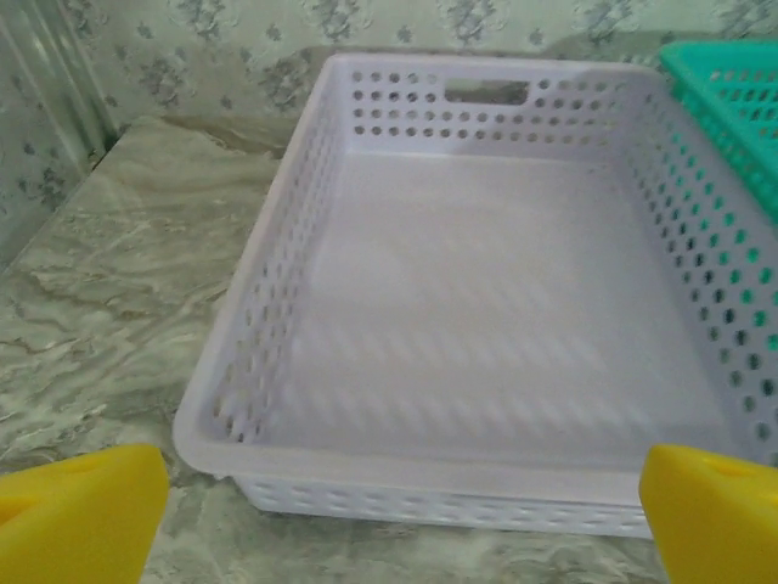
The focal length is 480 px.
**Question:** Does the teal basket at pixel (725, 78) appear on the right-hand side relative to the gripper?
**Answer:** yes

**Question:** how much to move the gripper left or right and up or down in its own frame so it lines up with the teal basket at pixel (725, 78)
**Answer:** 237 millimetres right; 64 millimetres up

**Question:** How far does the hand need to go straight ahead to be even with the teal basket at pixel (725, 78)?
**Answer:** ~314 millimetres

